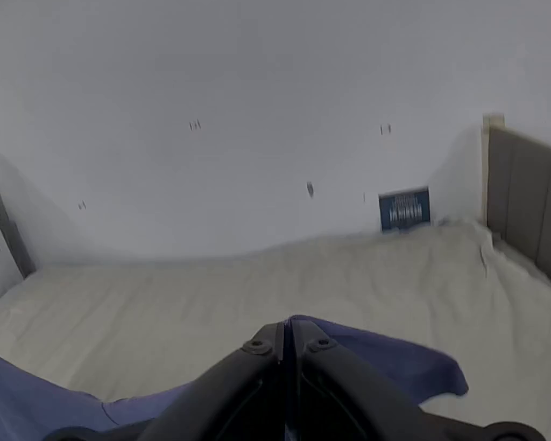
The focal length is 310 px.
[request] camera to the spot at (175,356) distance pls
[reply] 65.6 cm
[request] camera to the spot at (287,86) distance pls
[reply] 87.8 cm
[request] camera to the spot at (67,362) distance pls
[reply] 65.5 cm
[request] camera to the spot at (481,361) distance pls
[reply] 43.0 cm
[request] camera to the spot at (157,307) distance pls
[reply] 86.0 cm
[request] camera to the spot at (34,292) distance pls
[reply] 105.6 cm
